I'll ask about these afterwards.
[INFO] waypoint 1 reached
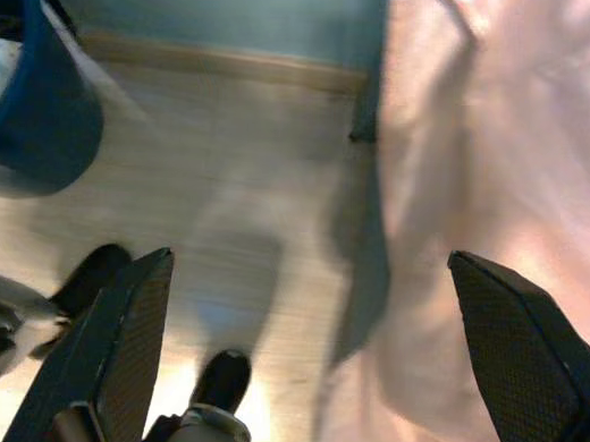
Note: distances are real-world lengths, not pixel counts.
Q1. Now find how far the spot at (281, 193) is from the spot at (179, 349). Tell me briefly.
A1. roughly 27.9 centimeters

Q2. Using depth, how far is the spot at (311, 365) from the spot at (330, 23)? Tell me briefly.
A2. Looks like 47.9 centimeters.

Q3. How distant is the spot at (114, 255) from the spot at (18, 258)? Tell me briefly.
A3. roughly 15.3 centimeters

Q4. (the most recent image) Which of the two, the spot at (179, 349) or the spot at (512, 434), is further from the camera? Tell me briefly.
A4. The spot at (179, 349).

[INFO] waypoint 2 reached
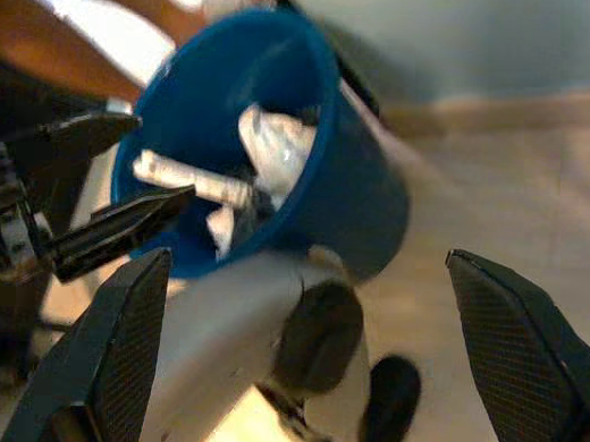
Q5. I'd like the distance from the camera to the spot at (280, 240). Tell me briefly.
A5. Somewhere near 36.4 centimeters.

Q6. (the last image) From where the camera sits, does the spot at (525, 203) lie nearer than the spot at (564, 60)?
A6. No.

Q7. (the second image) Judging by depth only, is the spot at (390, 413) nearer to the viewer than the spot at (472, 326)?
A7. No.

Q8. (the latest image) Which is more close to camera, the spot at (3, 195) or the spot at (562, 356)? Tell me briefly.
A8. The spot at (562, 356), I think.

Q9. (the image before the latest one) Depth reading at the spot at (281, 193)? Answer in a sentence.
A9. I'd say 71.4 centimeters.

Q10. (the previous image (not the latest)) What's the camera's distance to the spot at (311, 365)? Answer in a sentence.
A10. I'd say 67.4 centimeters.

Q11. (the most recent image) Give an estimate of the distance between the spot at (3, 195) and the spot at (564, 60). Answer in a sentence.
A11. I'd say 50.6 centimeters.

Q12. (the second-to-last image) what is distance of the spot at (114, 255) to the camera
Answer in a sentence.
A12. The spot at (114, 255) sits about 64.8 centimeters away.

